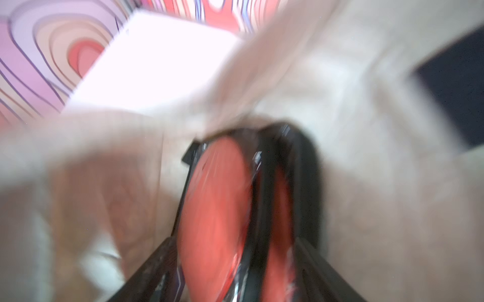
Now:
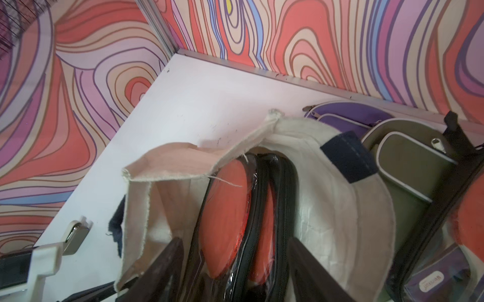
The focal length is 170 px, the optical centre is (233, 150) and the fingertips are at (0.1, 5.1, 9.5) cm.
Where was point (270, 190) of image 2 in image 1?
[280, 184]
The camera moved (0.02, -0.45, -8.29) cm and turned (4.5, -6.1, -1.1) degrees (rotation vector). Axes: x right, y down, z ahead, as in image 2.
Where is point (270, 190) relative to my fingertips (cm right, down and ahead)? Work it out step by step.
In image 1: (280, 184)
Lens distortion: small
With the camera's turn undone = (280, 184) rotated by (-4.5, 6.1, 1.1) degrees = (300, 201)
Shift in x = 300 − 270 = 30 px
Pixels from centre = 300 − 233 = 67 px
Depth = (focal length × move right − pixels from centre × move ahead) ÷ shift = (170 × 0.02 − 67 × (-8.29)) ÷ 30 = (3.4 − (-555.43)) ÷ 30 = 558.83 ÷ 30 = 18.6 cm
Right of the camera ≈ 4.0 cm
Down from the camera ≈ 4.1 cm
Offset = (right, down, depth) − fingertips = (4.0, 4.1, 18.6) − (0.1, 5.1, 9.5) = (3.9, -1.0, 9.1) cm
Would closing now pinch that exact spot? no
